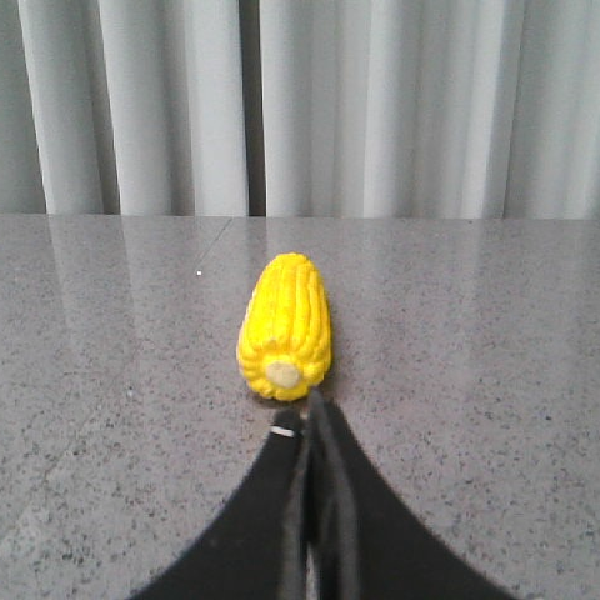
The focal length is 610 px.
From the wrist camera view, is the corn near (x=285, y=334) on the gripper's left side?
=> Yes
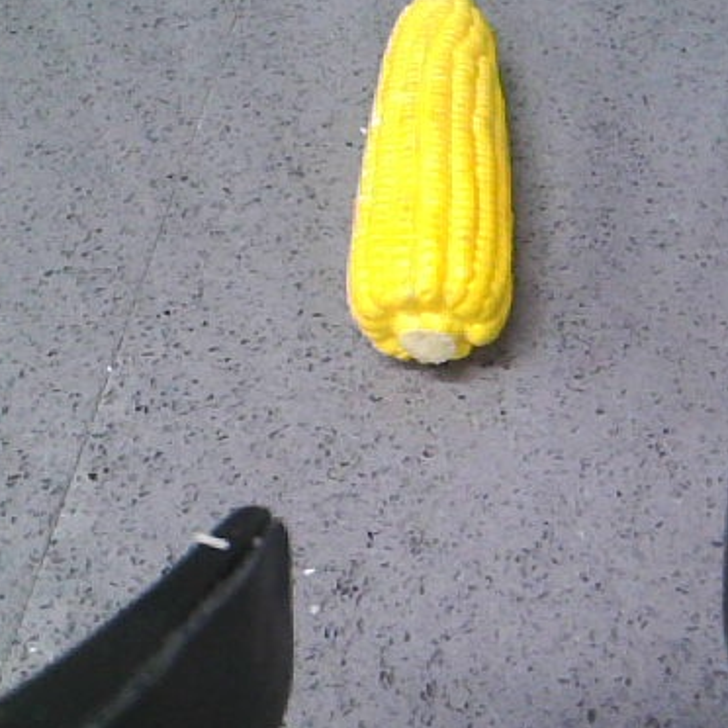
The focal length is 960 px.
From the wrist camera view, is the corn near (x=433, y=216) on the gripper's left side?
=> Yes
